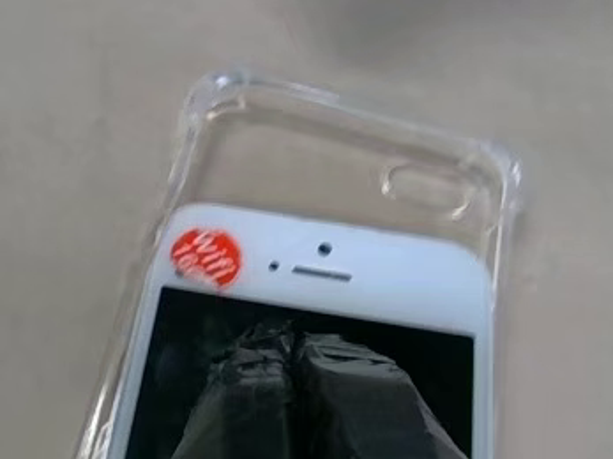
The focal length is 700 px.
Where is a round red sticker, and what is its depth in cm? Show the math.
Location: (205, 255)
Opposite edges: (171, 254), (240, 260)
Size in the image = √((240 - 171)² + (260 - 254)²) = 69 px
True size ≈ 1.2 cm
Distance = focal length · true size / size in the image = 700 · 1.2 / 69 = 12.2 cm
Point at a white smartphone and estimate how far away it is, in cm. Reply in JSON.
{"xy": [325, 279], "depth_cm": 12.0}
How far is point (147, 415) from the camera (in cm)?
11.4
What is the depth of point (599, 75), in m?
0.143
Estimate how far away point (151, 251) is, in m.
0.126
